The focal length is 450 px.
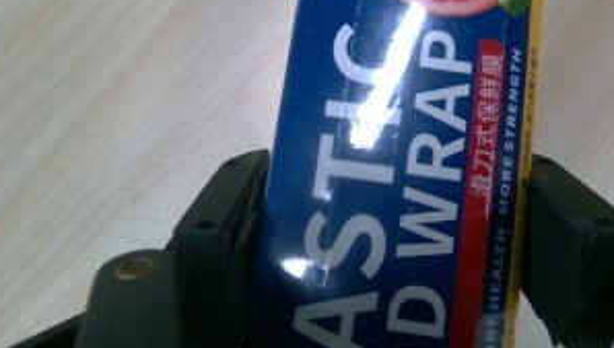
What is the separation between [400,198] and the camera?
0.255 feet

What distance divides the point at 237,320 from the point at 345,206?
0.026 meters

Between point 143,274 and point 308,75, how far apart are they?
1.71 inches

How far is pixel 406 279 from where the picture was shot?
77 millimetres

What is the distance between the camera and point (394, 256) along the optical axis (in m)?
0.077

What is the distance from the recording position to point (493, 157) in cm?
7.9

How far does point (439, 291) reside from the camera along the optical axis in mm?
76

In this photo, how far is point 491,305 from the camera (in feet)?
0.251

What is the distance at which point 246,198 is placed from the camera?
83 millimetres

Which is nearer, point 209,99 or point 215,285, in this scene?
point 215,285

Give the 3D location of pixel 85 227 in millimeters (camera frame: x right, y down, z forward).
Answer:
(-60, 14, 127)

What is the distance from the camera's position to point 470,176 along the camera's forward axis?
0.256ft

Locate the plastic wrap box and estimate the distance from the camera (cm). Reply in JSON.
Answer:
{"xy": [400, 176], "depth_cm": 7.8}

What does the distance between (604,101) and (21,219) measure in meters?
0.177

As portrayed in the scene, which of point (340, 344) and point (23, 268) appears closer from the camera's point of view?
point (340, 344)

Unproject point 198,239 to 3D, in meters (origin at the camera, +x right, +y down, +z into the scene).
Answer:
(-0.016, 0.010, 0.071)

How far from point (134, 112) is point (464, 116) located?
0.093 m
